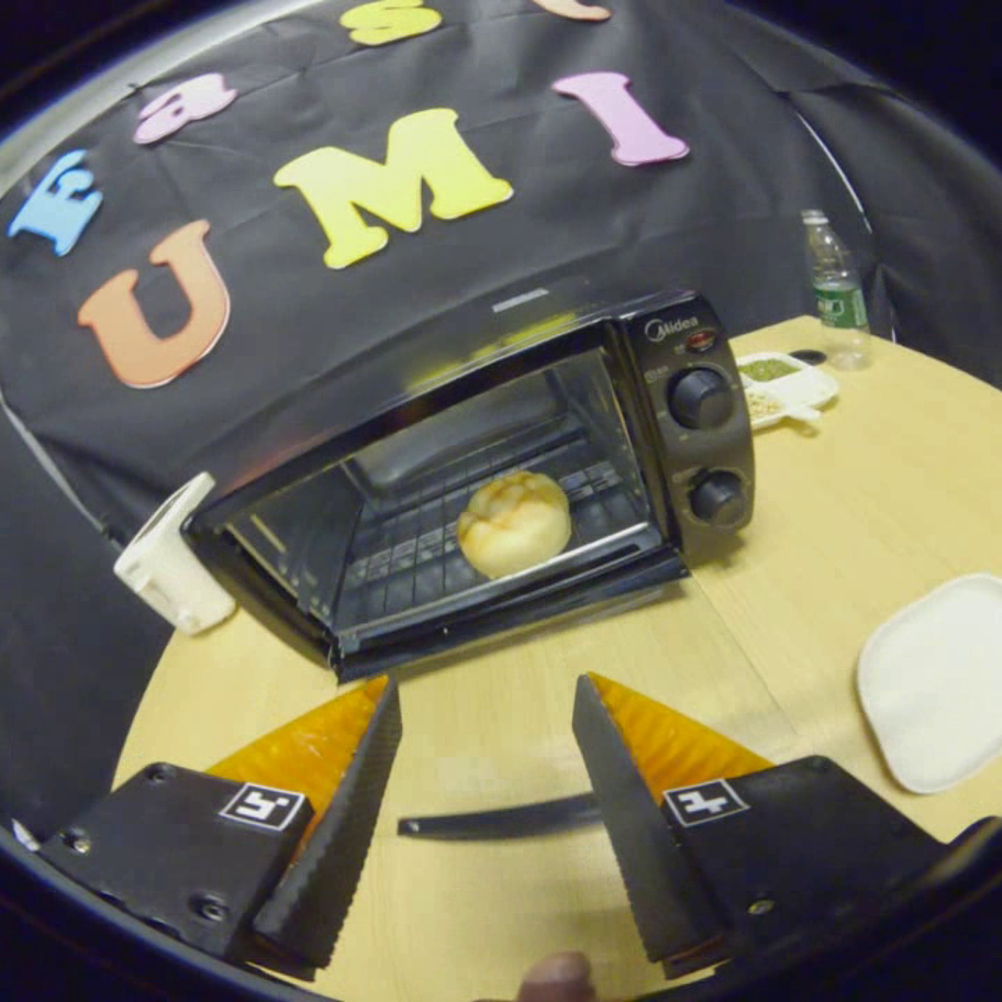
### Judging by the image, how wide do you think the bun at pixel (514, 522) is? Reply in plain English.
To fit around the bun at pixel (514, 522), the fingers should spread 9.3 cm.

